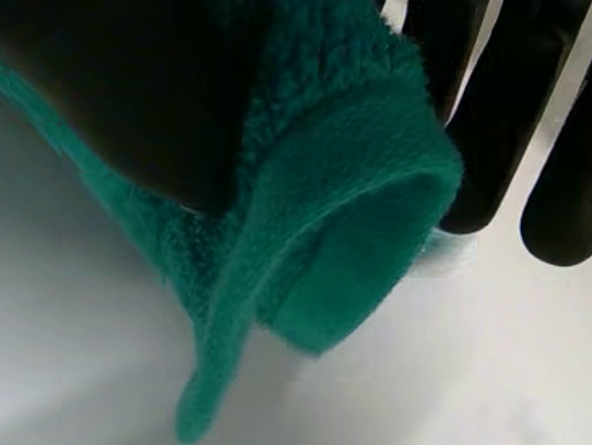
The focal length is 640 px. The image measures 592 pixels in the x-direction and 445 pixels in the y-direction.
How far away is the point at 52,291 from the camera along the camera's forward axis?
0.232 m

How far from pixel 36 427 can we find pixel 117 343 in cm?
4.1

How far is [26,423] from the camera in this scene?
19.6cm

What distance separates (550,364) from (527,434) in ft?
0.220

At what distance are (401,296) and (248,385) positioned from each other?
0.380ft

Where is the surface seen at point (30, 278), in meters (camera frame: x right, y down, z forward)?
(-0.091, 0.020, 0.231)

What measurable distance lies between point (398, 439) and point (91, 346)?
0.129 meters

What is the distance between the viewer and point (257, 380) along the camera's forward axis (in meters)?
0.249

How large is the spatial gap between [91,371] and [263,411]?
0.064 m

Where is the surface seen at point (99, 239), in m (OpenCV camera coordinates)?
(-0.076, 0.007, 0.259)

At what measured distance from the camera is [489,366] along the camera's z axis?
331 mm

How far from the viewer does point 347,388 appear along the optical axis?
0.269 metres

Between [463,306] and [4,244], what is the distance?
0.234m

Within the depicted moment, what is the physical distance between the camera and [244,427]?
9.14 inches

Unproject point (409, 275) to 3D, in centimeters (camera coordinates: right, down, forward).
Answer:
(6.3, 2.9, 35.0)

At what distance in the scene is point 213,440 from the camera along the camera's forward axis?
22.3cm

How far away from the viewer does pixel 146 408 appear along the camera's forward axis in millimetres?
219

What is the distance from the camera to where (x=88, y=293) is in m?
0.239
